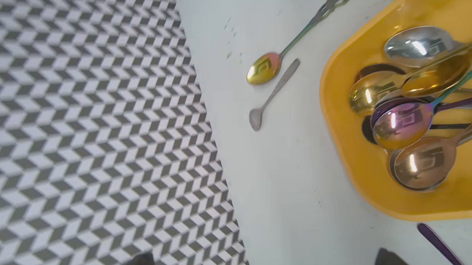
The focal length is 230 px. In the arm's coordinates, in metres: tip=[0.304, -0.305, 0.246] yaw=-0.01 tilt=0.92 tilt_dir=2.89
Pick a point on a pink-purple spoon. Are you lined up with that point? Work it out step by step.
Pink-purple spoon: at (402, 126)
Spot straight below the gripper: (429, 143)
Error right in the image ≈ -0.019 m
Error up in the image ≈ 0.014 m
Image right, in the arm's axes = (cos(yaw), sin(yaw)) = (cos(-0.01), sin(-0.01)) = (1.000, -0.010)
Image up, in the arm's axes = (-sin(yaw), cos(yaw)) = (0.010, 1.000)
Move = error right × image right + error up × image up = -0.019 × (1.000, -0.010) + 0.014 × (0.010, 1.000) = (-0.019, 0.014) m
Goal = tip + move = (0.304, -0.305) + (-0.019, 0.014) = (0.285, -0.291) m
Length of the move = √((-0.019)² + 0.014²) = 0.024 m
Lined up (within 0.02 m)? 0.024 ≥ 0.02, so no
